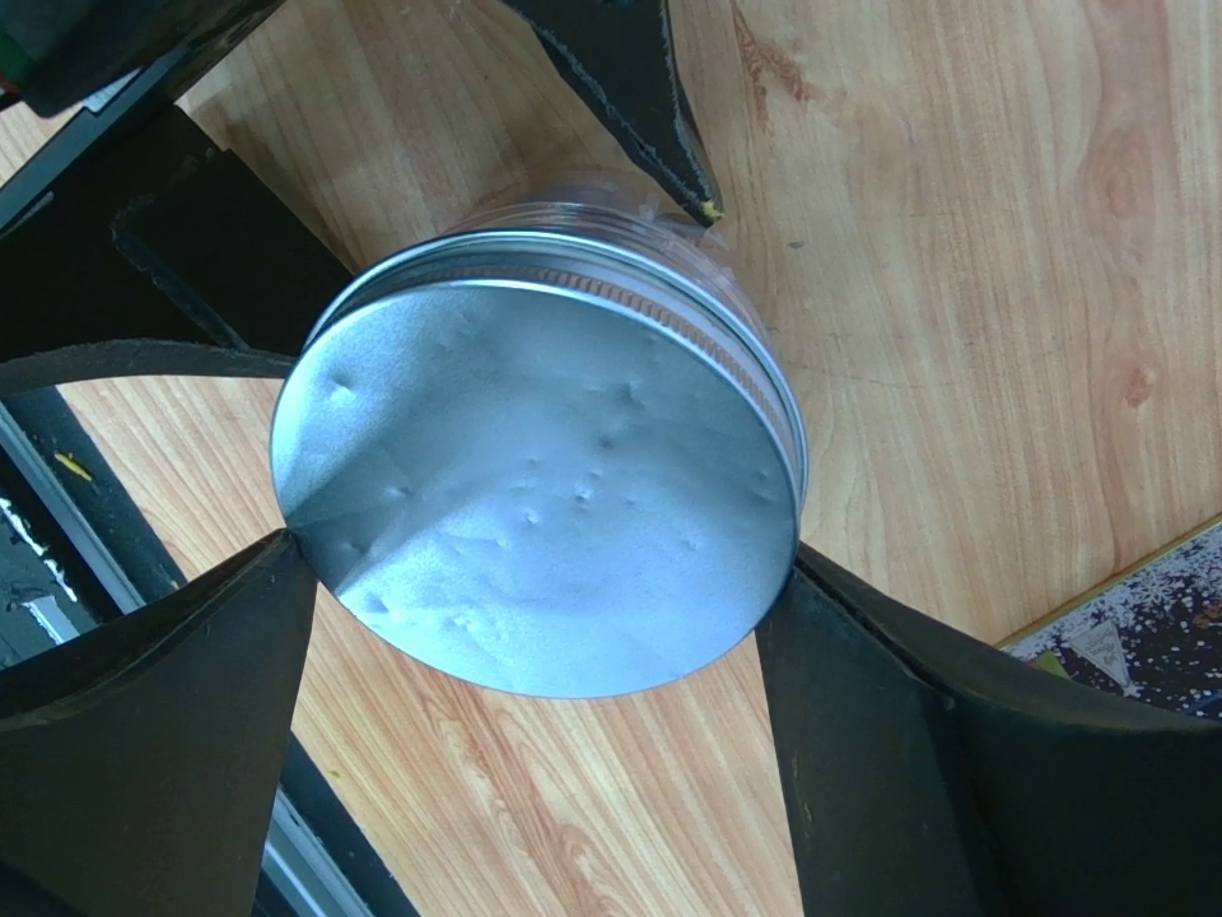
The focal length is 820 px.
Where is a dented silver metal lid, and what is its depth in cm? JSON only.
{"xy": [537, 487], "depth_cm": 12.1}
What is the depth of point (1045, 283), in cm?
18.0
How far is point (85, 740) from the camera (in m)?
0.075
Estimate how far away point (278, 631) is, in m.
0.129
